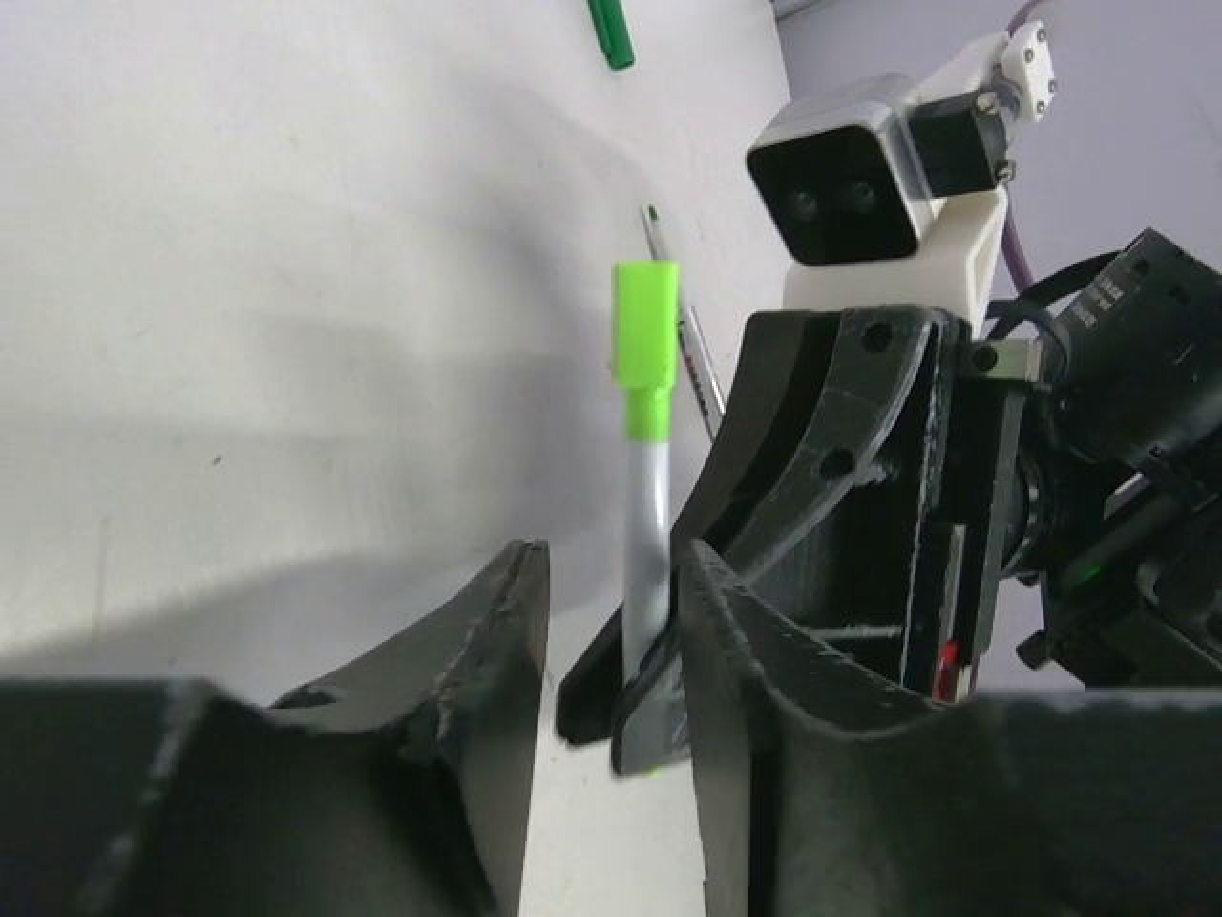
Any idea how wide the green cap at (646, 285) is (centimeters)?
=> 1.2
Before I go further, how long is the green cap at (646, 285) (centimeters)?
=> 3.4
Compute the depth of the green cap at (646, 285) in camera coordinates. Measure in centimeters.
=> 14.3
